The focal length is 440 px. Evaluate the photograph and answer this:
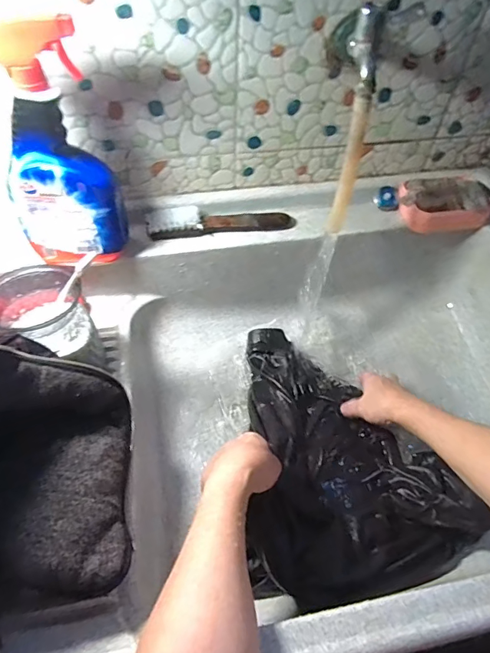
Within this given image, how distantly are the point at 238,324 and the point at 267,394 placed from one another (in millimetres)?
136

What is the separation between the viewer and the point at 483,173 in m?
0.68

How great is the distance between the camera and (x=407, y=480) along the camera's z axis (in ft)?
1.86

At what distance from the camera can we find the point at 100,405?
1.533 feet

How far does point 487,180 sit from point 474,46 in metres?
0.20

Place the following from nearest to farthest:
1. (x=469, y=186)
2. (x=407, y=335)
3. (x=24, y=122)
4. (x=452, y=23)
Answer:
(x=24, y=122) → (x=452, y=23) → (x=469, y=186) → (x=407, y=335)

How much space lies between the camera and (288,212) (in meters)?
0.67

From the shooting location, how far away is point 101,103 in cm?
51.8

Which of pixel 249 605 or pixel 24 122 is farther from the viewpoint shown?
pixel 24 122

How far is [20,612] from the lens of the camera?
349 millimetres

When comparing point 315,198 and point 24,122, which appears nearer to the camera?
point 24,122

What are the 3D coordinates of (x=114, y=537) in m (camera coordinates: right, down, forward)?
(-0.114, 0.184, 0.381)

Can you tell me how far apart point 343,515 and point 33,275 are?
0.47m

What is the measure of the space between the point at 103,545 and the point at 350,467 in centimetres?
34.8

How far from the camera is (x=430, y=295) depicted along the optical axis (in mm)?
736

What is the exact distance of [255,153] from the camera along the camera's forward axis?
61.0 cm

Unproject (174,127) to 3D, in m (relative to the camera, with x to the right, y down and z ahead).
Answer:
(-0.090, -0.255, 0.560)

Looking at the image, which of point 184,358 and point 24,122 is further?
point 184,358

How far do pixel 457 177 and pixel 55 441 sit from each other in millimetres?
657

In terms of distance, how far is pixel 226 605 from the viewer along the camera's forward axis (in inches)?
12.16

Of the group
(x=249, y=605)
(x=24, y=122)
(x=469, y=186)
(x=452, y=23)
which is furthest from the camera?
(x=469, y=186)

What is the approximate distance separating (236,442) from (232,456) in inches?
1.80

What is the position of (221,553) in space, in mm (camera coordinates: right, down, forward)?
(-18, 176, 338)
